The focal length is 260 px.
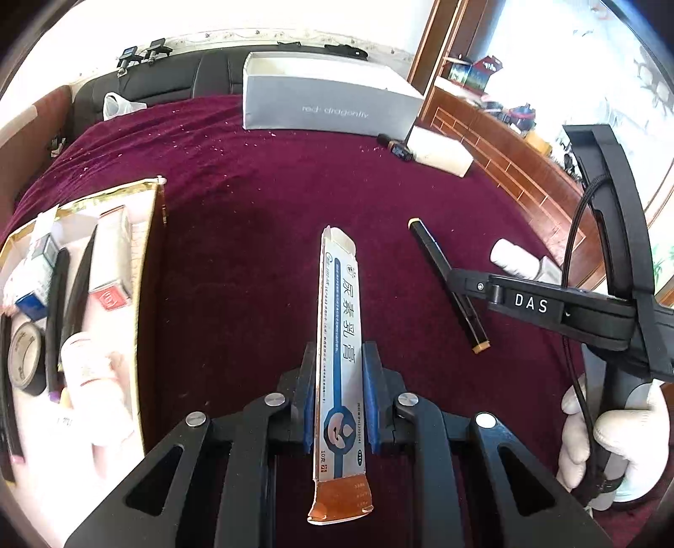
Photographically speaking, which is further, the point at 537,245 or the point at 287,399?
the point at 537,245

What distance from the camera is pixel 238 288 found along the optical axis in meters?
0.173

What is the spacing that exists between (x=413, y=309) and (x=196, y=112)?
0.500m

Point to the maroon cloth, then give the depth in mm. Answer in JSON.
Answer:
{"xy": [253, 236], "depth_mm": 204}

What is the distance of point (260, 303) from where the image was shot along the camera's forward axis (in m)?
0.171

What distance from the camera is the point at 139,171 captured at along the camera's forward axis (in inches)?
9.06

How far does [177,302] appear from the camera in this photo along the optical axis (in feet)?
0.509

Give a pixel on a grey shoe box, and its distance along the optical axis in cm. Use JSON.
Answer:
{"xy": [329, 106], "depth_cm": 32.1}

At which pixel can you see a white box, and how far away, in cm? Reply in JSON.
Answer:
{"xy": [442, 152], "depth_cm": 35.4}

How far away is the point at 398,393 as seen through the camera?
81 mm

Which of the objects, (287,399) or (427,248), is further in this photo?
(427,248)

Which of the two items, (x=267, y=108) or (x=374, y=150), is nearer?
(x=267, y=108)

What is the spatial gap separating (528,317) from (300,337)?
0.150 m

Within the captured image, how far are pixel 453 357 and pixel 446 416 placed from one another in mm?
119

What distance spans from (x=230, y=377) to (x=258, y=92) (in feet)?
1.161

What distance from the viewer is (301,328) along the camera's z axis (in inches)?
6.56

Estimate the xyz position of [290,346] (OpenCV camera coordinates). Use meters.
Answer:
(-0.030, 0.038, 0.157)

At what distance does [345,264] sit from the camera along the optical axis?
0.130 metres

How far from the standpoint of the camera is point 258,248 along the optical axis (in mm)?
198

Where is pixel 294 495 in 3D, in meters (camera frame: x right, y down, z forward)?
(-0.024, 0.113, 0.104)

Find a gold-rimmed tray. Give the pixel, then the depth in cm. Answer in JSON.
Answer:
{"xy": [149, 253], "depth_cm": 13.7}
